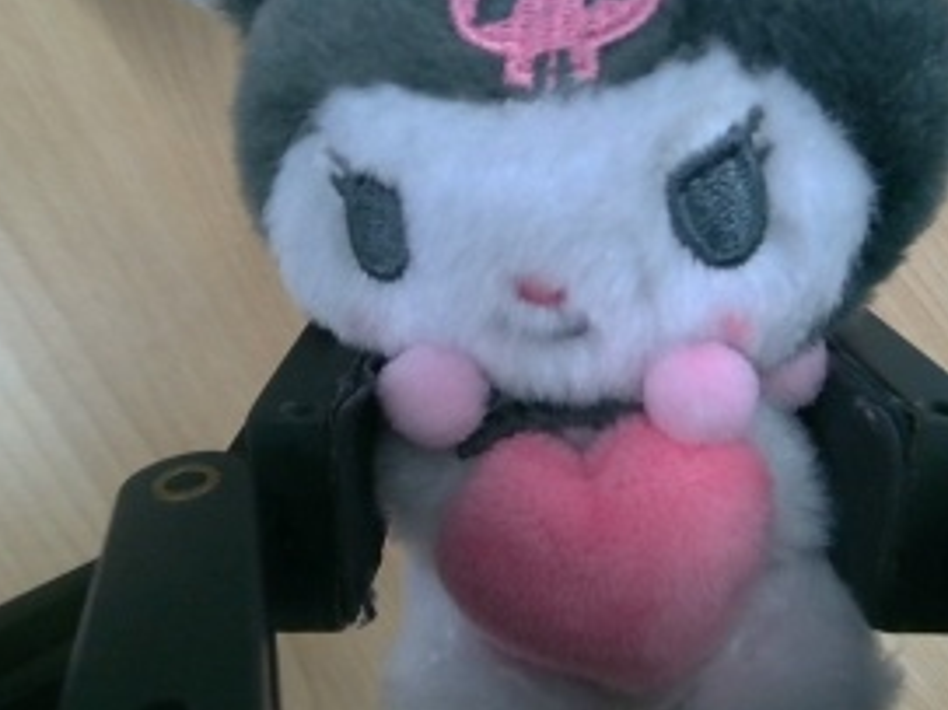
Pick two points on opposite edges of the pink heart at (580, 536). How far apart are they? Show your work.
True size ~ 2.8 cm
Opposite edges: (454, 499), (746, 585)
Size in pixels = sqrt((746 - 454)**2 + (585 - 499)**2) = 304 px
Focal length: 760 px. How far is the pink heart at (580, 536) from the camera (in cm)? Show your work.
Distance = focal length * true size / size in pixels = 760 * 2.8 / 304 = 7.0 cm
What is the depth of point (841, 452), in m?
0.080
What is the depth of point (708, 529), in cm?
6.8
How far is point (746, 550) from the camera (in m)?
0.069
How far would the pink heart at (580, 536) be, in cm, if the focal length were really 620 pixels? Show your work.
Distance = focal length * true size / size in pixels = 620 * 2.8 / 304 = 5.7 cm
